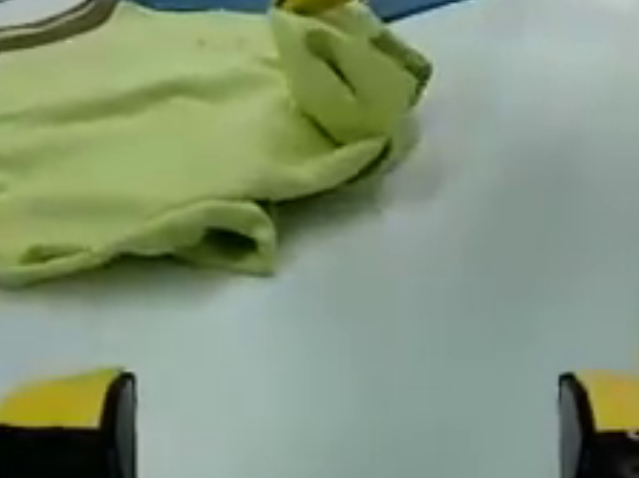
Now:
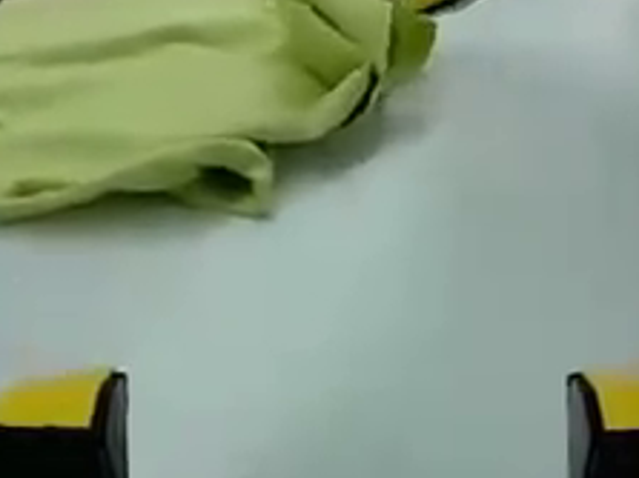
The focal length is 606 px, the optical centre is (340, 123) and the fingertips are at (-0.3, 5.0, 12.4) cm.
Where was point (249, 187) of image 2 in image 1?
[254, 247]
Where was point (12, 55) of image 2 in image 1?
[13, 114]
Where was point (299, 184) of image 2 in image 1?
[303, 240]
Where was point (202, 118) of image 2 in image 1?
[204, 179]
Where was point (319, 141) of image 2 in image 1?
[321, 195]
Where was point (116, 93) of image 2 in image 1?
[117, 151]
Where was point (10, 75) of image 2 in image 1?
[11, 135]
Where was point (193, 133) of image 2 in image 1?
[197, 194]
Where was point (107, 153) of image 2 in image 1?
[114, 216]
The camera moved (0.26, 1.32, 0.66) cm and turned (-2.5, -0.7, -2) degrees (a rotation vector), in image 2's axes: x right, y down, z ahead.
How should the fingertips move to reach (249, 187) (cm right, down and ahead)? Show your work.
Same point in image 1: (254, 247)
Lens distortion: small
Corrected for the turn = (254, 247) rotated by (2.5, 0.7, 2) degrees = (258, 217)
Shift in y = 217 - 187 = 30 px
Pixels from centre = 217 - 123 = 94 px
Depth = (focal length * move down - pixels from centre * move ahead) / shift = (606 * 1.32 - 94 * 0.66) / 30 = (799.92 - 62.04) / 30 = 737.88 / 30 = 24.6 cm
Right of the camera = (x - centre x) * depth / focal length = (249 - 340) * 24.6 / 606 = -3.7 cm
Down from the camera = (y - centre y) * depth / focal length = (187 - 123) * 24.6 / 606 = 2.6 cm
From the fingertips = (right, down, depth) - fingertips = (-3.7, 2.6, 24.6) - (-0.3, 5.0, 12.4) = (-3.4, -2.4, 12.2) cm
Between the fingers? no
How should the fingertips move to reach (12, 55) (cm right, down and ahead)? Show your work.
Same point in image 1: (13, 114)
Lens distortion: too large to triangulate
Depth by eye: about 29.7 cm
Right of the camera: about -18.0 cm
Down from the camera: about -3.7 cm
From the fingertips = (right, down, depth) - fingertips = (-18.0, -3.7, 29.7) - (-0.3, 5.0, 12.4) = (-17.7, -8.7, 17.3) cm
Between the fingers? no
